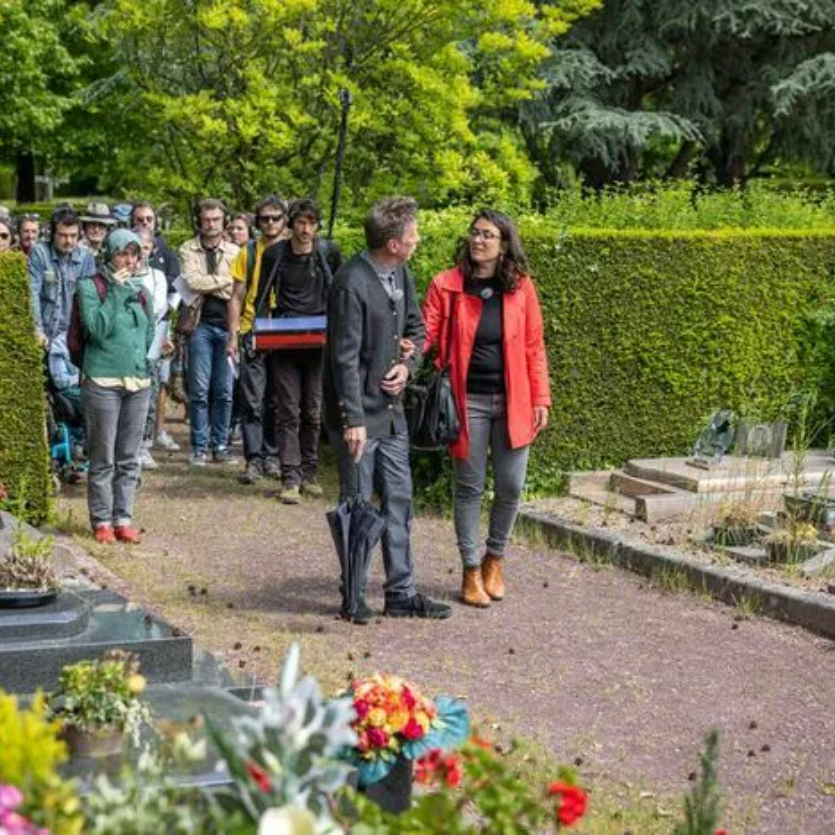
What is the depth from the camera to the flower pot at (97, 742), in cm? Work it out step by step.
Edges: (64, 738), (125, 741)
True span across the view ≈ 18.9 cm
Apparent span = √((125 - 64)² + (741 - 738)²) = 61 px
Focal length ≈ 1790 px
Distance = focal length · true span / apparent span = 1790 · 18.9 / 61 = 554.6 cm
